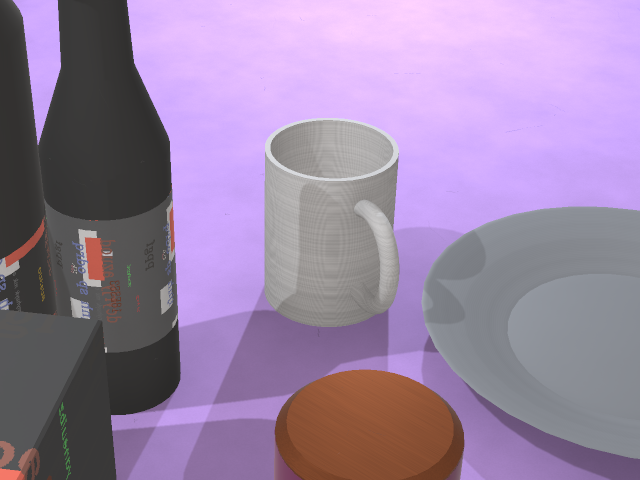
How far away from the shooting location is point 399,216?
2.467 ft

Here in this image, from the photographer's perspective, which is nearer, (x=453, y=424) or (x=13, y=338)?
(x=13, y=338)

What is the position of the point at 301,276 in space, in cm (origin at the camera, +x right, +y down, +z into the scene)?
(-1.0, 2.0, 63.4)

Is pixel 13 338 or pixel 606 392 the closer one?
pixel 13 338

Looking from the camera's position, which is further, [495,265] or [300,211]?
[495,265]

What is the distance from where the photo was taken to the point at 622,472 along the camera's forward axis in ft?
1.83

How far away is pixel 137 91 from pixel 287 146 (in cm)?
15.7

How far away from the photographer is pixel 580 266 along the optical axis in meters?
0.70

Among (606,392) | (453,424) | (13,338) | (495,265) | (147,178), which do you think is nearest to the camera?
(13,338)

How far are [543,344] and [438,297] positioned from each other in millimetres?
63

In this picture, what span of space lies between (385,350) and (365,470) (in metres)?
0.25

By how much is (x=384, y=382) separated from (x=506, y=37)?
650mm

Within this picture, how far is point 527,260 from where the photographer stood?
69.4cm

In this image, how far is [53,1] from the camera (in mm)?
1053

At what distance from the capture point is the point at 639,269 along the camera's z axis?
69.6 cm

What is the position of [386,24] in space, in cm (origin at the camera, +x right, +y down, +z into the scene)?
(5.9, -19.2, 102.9)

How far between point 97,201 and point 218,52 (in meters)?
0.47

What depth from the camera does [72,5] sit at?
0.48 m

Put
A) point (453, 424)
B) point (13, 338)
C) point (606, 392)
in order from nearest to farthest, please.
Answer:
1. point (13, 338)
2. point (453, 424)
3. point (606, 392)

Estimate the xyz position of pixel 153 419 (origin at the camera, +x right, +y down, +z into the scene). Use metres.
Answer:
(-0.084, 0.090, 0.580)

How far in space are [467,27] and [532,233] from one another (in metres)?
0.37

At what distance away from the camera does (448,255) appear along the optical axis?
675 millimetres

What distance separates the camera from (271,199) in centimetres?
62.7
